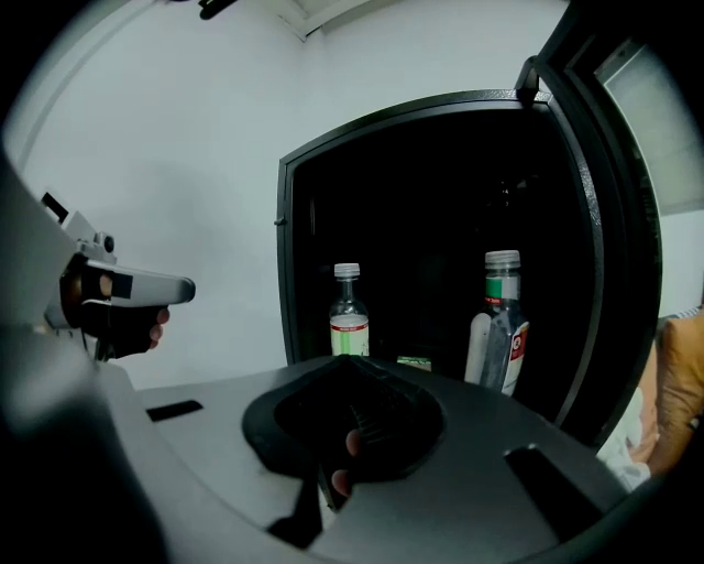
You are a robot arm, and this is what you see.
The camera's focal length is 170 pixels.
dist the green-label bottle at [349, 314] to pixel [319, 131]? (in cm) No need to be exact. 74
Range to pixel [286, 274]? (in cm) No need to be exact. 22
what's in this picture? a fisheye view from a gripper facing an open black cabinet with clear labelled bottles and a small green item inside, next to a white wall.
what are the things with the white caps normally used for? holding liquids
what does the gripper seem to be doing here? reaching into a cabinet for something
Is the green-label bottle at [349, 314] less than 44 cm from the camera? Yes.
